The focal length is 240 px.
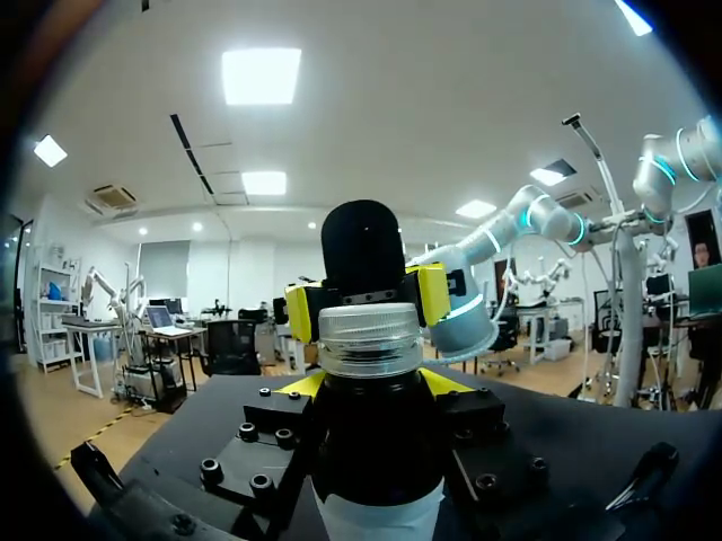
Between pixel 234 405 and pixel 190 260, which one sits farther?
pixel 190 260

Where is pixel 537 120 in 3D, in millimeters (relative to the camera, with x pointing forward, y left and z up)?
(1410, -1538, 1441)

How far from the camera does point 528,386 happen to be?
2.037 meters

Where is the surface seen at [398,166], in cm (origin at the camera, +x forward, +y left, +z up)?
(240.5, -32.6, 121.9)

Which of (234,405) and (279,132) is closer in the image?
(234,405)

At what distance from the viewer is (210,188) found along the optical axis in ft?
7.566

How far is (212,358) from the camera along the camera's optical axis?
4.994 feet

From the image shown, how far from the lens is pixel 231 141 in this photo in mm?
1624

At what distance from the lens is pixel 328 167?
2347 mm

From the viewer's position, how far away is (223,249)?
3.895 metres

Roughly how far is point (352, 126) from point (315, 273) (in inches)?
117.95

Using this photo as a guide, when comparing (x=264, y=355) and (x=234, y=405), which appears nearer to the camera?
(x=234, y=405)

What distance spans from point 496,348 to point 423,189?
2.296 m

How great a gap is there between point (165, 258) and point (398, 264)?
5.144 m

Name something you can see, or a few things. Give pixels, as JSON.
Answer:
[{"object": "cap", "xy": [368, 337]}]

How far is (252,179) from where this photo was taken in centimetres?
230.5

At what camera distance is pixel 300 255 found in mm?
4309

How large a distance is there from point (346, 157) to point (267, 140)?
81.5 cm
